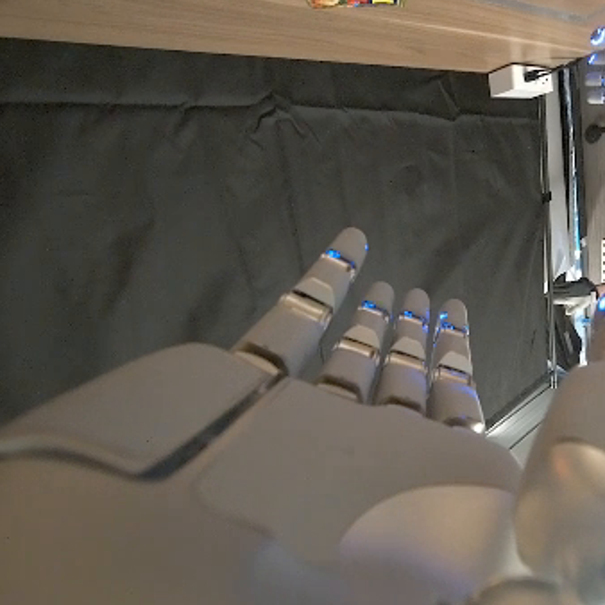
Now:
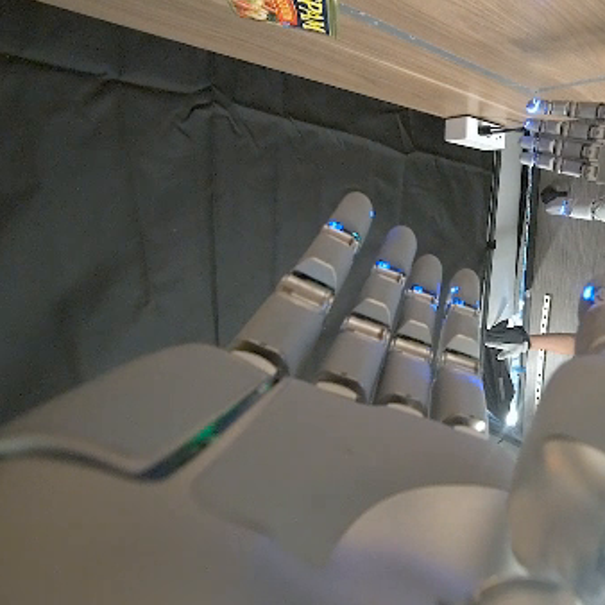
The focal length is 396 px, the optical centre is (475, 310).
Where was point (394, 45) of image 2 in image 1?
[443, 3]
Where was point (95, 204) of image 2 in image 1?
[199, 226]
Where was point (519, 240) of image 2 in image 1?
[568, 188]
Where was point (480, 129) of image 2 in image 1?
[527, 76]
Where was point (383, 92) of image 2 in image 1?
[428, 59]
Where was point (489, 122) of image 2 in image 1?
[535, 66]
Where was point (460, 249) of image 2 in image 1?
[517, 207]
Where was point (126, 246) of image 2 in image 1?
[229, 259]
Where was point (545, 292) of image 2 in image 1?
[601, 237]
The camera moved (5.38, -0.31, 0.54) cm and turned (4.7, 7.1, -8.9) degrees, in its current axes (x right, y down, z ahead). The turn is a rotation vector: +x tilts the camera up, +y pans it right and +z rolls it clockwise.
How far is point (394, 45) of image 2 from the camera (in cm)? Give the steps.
In image 1: (443, 3)
Lens distortion: small, but non-square pixels can throw off triangulation
Depth: about 51.1 cm
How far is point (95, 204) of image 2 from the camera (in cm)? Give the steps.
In image 1: (199, 226)
Lens distortion: small, but non-square pixels can throw off triangulation
Depth: about 52.0 cm
